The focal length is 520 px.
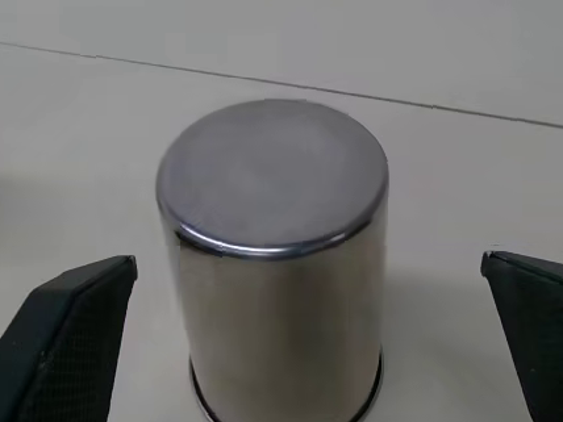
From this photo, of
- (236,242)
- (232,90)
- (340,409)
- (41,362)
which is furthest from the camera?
(232,90)

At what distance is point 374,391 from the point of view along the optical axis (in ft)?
0.47

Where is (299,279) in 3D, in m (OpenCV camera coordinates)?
(0.003, 0.013, 0.096)

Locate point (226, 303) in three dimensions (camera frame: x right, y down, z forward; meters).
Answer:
(-0.011, 0.018, 0.102)

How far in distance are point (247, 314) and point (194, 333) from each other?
0.078ft

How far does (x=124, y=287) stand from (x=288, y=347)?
3.8cm

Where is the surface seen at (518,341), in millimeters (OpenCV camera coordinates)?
(41, 23, 90)

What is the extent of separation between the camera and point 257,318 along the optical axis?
0.10 metres

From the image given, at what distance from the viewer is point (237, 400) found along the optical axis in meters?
0.12

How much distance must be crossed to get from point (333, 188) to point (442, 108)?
0.526 ft

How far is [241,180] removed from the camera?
0.336 feet

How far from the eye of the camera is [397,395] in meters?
0.14

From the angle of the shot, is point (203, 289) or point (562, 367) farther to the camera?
point (203, 289)

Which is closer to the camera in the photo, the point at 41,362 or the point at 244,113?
the point at 41,362

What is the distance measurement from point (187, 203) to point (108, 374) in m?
0.03

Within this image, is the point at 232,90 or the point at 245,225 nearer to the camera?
the point at 245,225

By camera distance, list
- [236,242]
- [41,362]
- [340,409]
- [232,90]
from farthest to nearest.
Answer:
[232,90], [340,409], [236,242], [41,362]

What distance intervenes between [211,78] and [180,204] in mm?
181

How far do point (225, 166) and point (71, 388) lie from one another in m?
0.05

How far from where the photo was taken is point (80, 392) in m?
0.07

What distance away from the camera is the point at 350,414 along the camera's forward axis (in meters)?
0.14

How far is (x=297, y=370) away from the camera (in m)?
0.12

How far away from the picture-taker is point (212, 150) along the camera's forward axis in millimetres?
108
